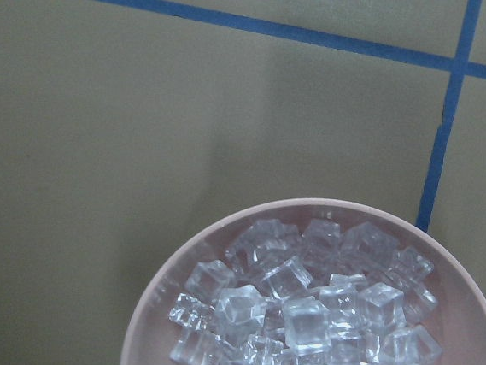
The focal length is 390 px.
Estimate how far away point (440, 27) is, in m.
0.292
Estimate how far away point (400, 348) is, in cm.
23.8
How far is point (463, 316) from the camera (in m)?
0.223
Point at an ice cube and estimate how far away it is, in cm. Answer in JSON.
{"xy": [240, 310], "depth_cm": 24.6}
